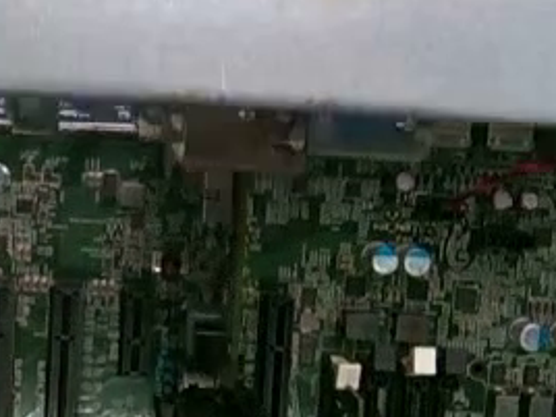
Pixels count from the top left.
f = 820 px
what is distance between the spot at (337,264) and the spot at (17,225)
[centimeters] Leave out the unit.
9.5
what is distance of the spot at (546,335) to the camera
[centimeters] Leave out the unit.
25.2
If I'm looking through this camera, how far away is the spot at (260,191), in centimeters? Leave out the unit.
24.2
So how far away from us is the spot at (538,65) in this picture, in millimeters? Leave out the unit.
95
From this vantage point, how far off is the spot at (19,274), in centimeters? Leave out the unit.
23.4
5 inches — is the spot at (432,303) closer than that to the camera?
No
